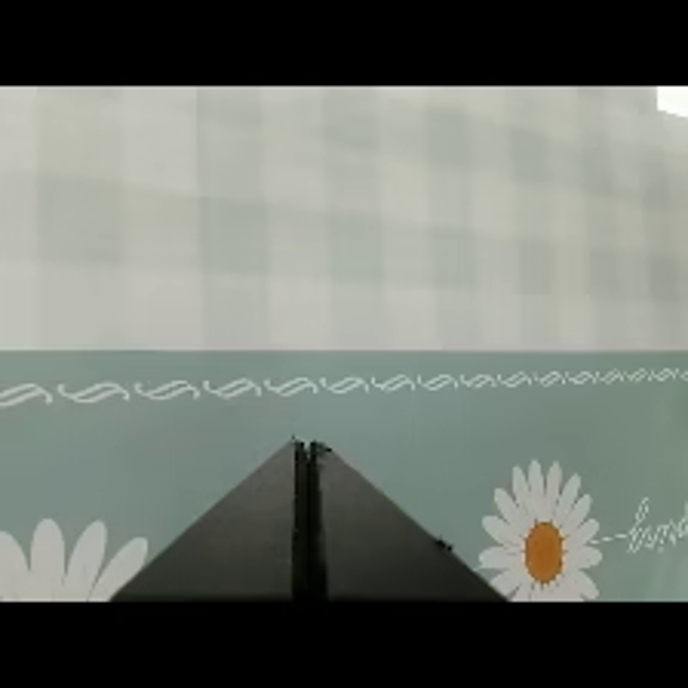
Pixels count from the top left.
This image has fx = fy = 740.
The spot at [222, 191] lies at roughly 37.0 cm from the camera.
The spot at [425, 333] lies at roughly 43.7 cm from the camera.
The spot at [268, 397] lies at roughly 37.4 cm from the camera.
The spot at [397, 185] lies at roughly 43.5 cm from the camera.
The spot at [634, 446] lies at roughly 54.0 cm from the camera.
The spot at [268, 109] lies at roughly 39.0 cm from the camera.
